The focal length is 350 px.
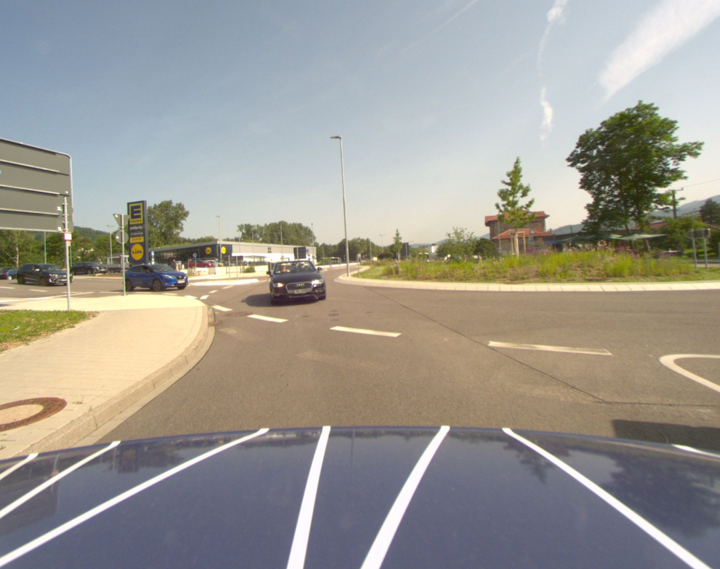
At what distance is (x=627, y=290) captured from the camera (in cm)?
1111

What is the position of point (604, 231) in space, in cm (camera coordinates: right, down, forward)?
(2655, -607, 4114)

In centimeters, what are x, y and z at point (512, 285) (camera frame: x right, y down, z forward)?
(584, -4, 1440)

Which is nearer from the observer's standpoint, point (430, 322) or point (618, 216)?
point (430, 322)

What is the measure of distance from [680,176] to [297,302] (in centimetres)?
4697

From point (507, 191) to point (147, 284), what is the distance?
21199mm

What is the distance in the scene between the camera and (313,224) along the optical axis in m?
47.4

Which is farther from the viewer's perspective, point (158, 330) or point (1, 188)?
point (1, 188)

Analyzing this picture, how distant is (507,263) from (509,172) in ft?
20.7

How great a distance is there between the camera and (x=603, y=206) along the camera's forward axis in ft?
133

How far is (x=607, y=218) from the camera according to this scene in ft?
125

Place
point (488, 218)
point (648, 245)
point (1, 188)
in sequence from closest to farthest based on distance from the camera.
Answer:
point (1, 188)
point (648, 245)
point (488, 218)

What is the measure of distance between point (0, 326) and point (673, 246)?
51.9m

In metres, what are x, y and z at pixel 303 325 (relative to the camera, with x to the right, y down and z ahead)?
(-1.41, 0.95, 8.44)

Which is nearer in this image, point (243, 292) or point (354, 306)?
point (354, 306)

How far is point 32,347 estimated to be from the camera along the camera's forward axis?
19.1 ft

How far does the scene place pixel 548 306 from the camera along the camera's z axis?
31.6 ft

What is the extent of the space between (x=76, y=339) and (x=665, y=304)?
13222mm

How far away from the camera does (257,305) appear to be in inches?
469

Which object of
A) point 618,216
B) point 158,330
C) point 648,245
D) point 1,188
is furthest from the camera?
point 648,245

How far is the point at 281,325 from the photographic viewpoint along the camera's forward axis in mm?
8427

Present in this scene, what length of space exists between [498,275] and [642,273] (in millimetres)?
5995

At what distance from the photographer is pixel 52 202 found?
36.8 feet
